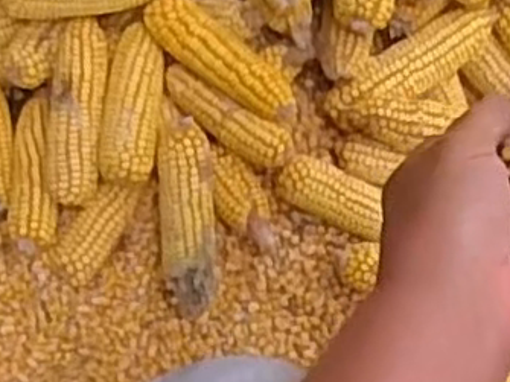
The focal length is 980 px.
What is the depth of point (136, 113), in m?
0.781
